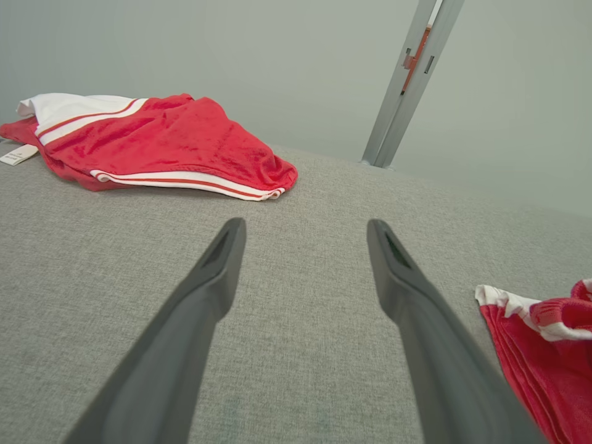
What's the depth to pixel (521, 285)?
28.0 cm
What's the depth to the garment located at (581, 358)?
19.4 cm
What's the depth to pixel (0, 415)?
14.3 cm
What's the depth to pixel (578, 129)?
66.1 cm
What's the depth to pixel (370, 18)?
56.4 cm
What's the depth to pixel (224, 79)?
65.5 cm
